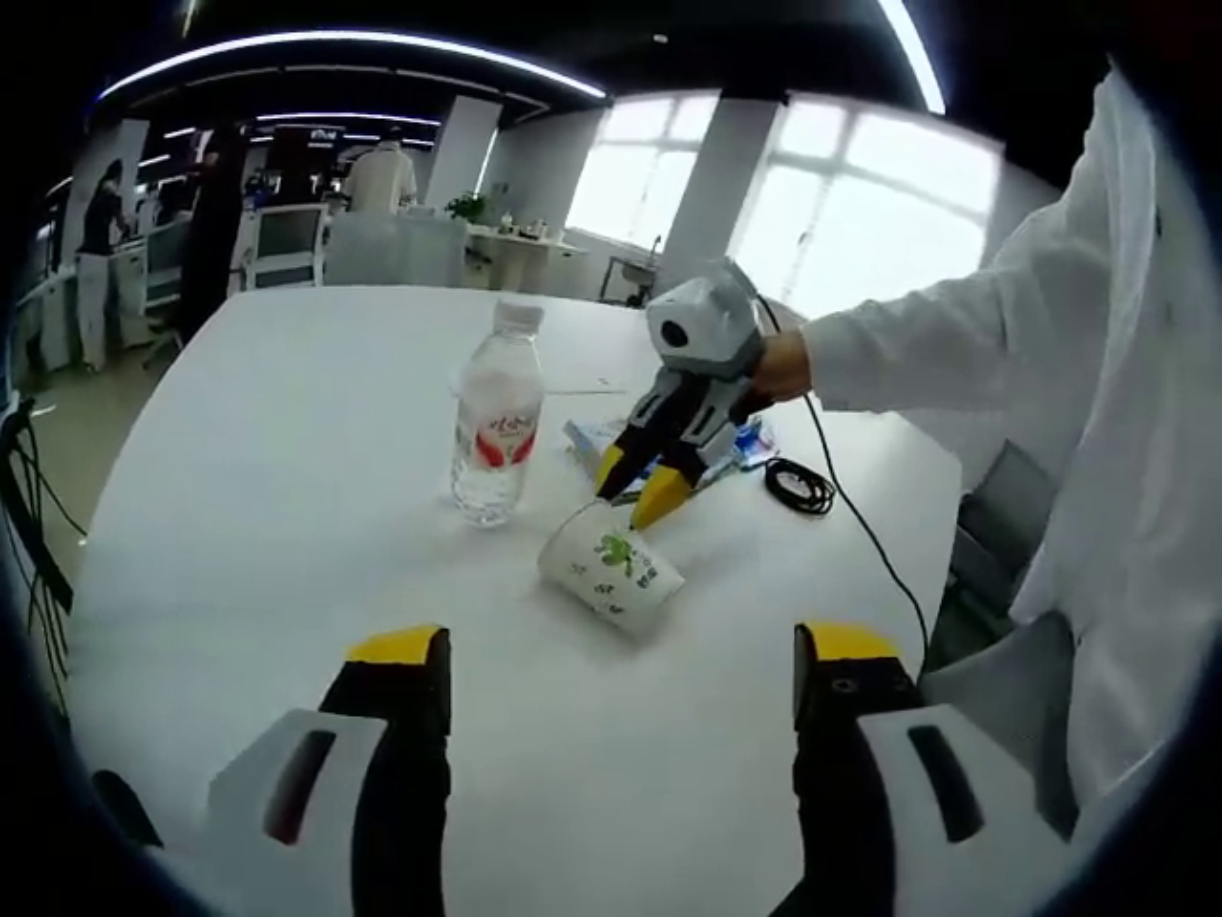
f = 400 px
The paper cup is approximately 5.8 cm in width.
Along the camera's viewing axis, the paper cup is 25.5 cm out.
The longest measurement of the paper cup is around 8.5 cm.
